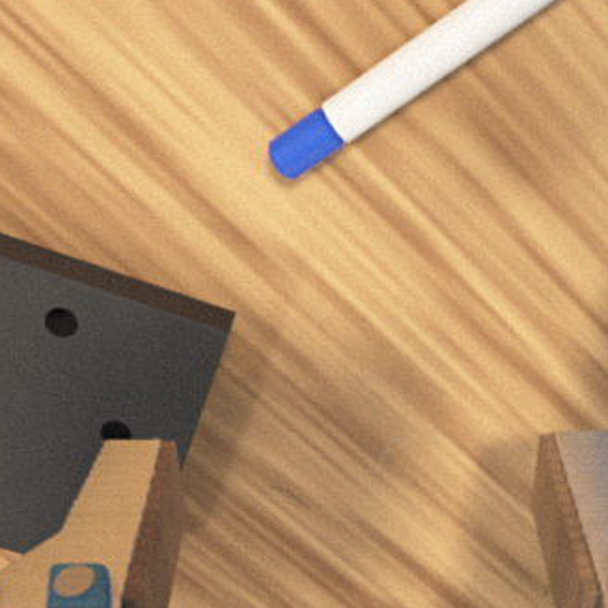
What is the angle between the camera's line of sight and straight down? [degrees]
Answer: 23
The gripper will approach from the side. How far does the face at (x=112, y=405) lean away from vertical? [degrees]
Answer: 90
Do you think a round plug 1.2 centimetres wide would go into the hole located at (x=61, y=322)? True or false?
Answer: false
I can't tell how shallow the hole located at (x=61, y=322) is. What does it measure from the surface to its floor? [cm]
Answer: 0.7
